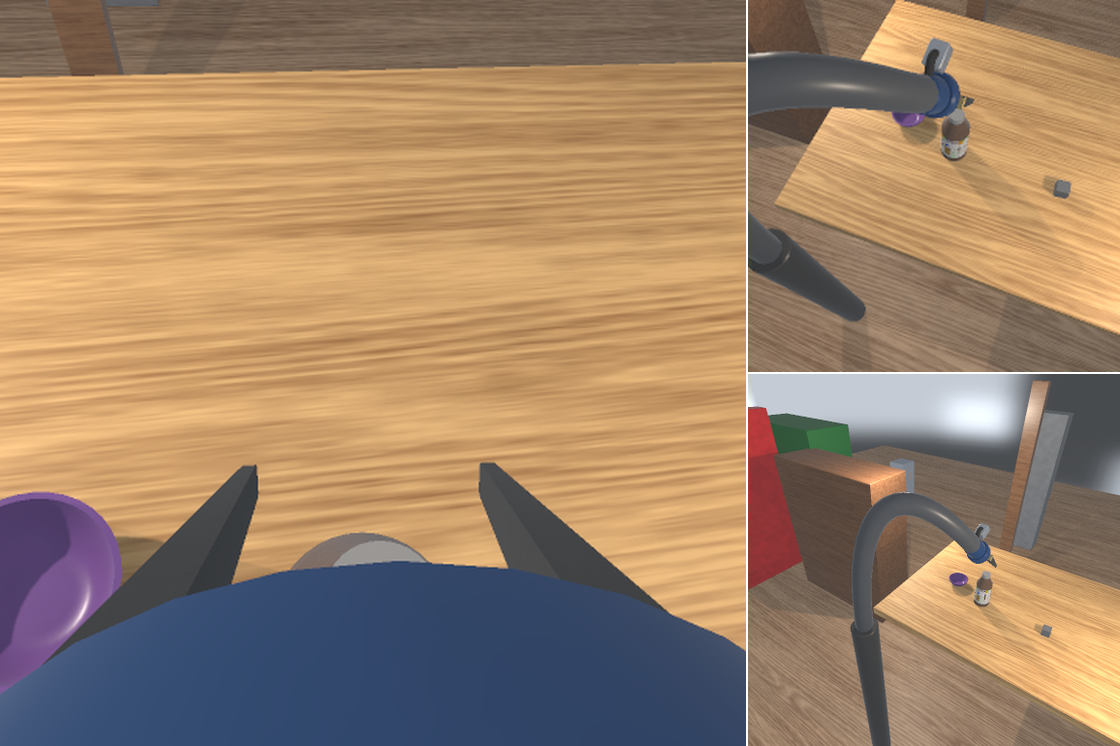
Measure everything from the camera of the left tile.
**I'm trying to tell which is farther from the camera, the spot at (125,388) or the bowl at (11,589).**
spot at (125,388)

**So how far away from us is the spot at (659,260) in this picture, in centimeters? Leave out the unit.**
41.1

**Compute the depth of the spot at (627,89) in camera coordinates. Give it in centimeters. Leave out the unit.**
49.9

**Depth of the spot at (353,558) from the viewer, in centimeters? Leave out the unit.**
16.0

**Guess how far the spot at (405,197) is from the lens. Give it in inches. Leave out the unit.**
16.3

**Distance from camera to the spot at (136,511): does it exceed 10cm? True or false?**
True.

